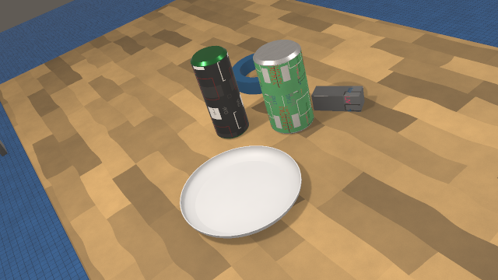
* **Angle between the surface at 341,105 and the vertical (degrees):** 0
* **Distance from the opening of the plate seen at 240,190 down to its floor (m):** 0.014
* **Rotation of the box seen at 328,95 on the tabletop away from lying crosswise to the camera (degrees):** 23
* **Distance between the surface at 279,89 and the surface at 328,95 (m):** 0.092
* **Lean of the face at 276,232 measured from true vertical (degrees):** 90
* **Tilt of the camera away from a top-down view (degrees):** 54
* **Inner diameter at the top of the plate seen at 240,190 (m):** 0.156
